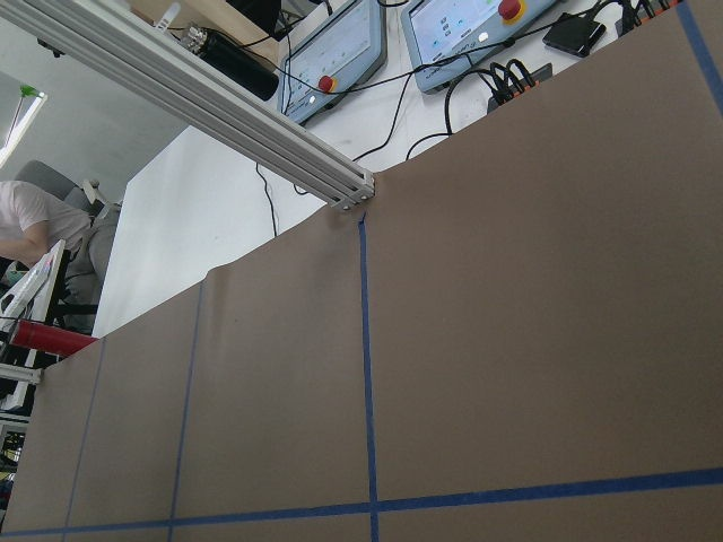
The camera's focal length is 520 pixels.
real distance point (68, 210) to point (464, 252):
96 in
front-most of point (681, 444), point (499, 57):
Point (681, 444)
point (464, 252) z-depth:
22 in
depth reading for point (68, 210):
97 in
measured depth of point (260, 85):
48 in
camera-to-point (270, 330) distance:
30 in
